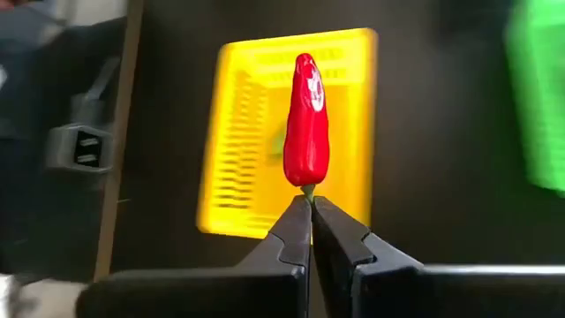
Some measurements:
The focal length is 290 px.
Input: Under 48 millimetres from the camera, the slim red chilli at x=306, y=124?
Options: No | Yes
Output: No
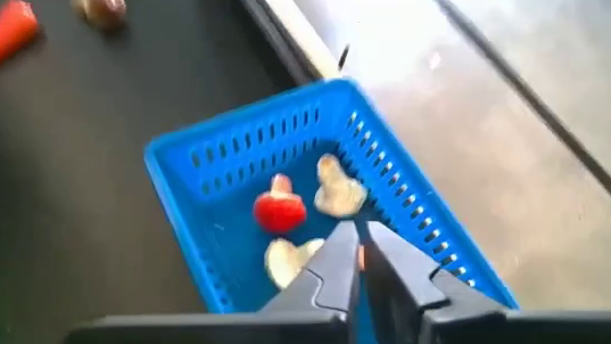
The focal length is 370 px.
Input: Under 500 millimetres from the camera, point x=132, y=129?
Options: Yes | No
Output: Yes
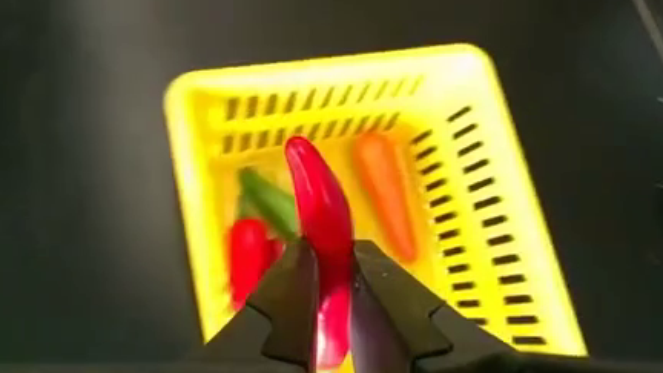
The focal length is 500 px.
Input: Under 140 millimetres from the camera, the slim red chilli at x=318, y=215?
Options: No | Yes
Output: Yes
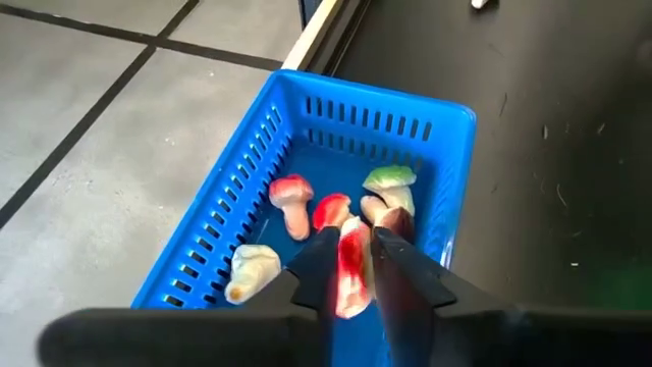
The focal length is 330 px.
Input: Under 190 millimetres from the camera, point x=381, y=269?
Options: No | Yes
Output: Yes
